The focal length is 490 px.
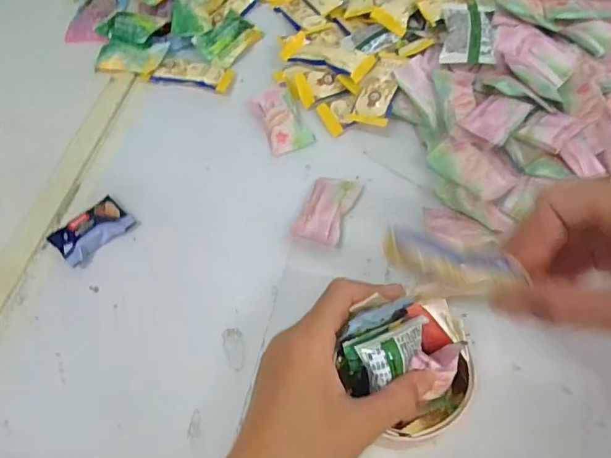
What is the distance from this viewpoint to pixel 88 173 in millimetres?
411

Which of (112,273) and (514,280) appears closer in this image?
(514,280)

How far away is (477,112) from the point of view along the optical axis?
393mm

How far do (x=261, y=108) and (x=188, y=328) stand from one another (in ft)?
0.650

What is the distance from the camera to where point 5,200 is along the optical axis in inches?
15.57

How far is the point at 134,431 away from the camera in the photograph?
312 millimetres

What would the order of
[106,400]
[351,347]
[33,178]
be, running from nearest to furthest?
[351,347] → [106,400] → [33,178]

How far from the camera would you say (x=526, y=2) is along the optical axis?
0.431 metres

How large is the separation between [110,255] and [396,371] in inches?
9.02

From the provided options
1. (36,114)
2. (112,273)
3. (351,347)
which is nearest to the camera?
(351,347)

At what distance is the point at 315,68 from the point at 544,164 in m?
0.211

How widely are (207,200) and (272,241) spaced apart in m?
0.067

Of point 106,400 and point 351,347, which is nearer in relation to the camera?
point 351,347

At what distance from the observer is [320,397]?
25.0 centimetres

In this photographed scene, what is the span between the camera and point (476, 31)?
16.29 inches

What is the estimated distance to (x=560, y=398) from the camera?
0.314 m

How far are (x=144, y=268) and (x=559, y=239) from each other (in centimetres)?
27.7

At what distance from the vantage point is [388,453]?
300 mm

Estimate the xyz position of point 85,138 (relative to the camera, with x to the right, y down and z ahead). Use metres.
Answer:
(-0.194, -0.080, 0.430)

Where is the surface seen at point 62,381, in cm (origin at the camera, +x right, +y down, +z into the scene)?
(-16.4, 10.4, 33.0)

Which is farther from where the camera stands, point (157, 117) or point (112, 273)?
point (157, 117)

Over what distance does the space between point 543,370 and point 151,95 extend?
0.395 m

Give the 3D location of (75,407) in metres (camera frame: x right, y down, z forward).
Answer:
(-0.152, 0.117, 0.321)
